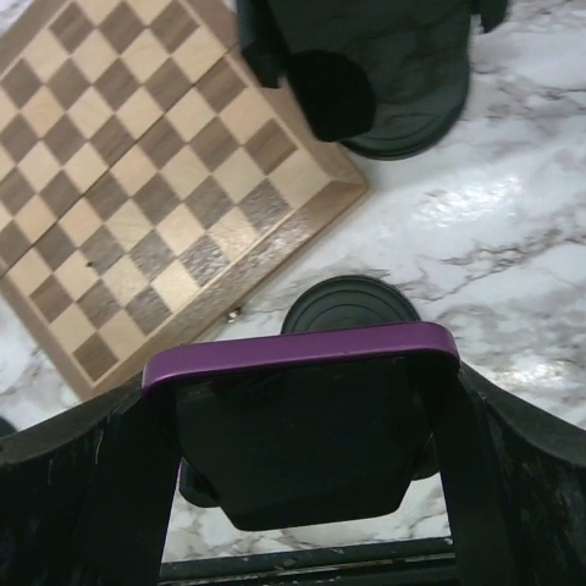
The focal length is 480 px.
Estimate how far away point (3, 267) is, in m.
0.391
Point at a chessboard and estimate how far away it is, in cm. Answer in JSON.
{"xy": [127, 186], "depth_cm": 36.6}
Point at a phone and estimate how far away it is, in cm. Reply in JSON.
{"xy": [304, 427], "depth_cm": 12.4}
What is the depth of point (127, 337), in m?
0.376
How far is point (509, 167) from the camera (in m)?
0.340
